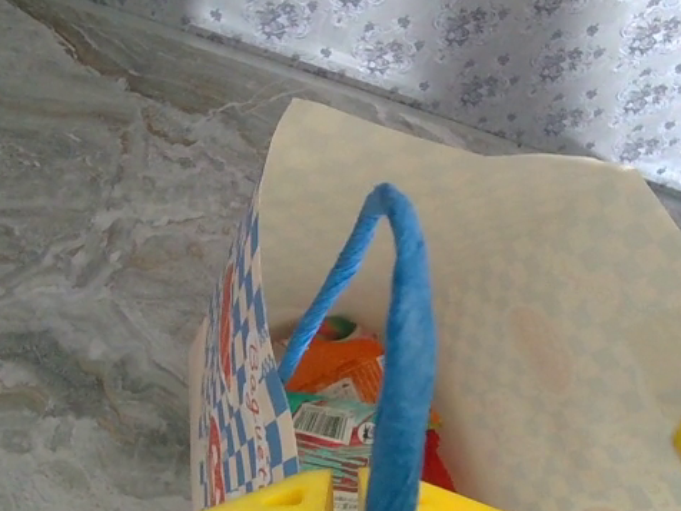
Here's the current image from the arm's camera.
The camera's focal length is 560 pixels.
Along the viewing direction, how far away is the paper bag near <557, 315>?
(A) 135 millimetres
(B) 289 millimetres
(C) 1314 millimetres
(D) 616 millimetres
B
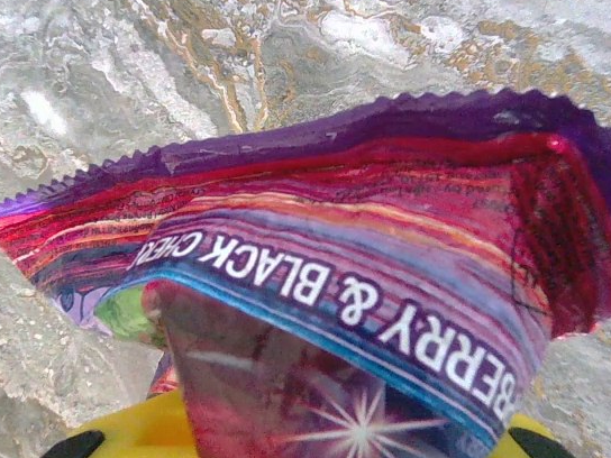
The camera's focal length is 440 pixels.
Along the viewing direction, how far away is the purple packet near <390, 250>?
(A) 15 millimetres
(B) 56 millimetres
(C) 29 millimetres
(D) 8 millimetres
B
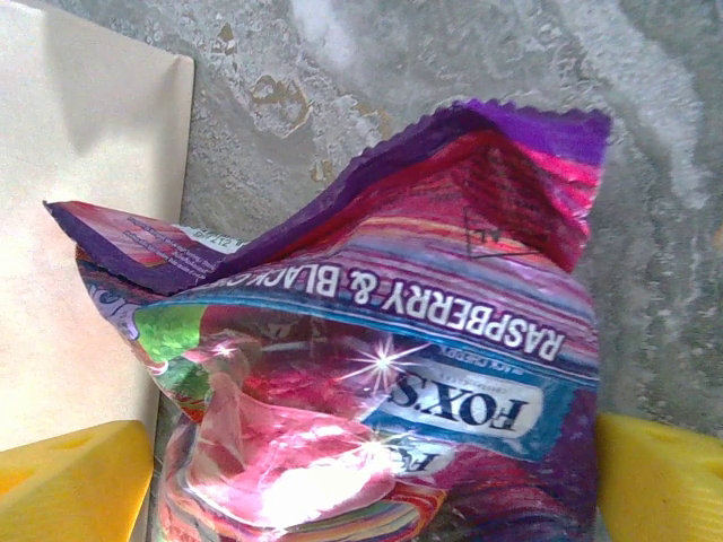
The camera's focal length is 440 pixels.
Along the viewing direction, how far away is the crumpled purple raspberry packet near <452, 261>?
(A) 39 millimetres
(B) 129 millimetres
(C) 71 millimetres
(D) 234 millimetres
C
